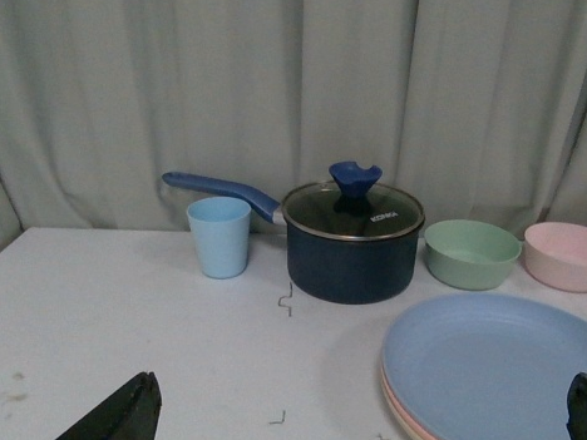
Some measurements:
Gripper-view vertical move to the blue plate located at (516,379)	Down
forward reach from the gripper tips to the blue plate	0.270m
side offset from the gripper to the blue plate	Right by 0.183m
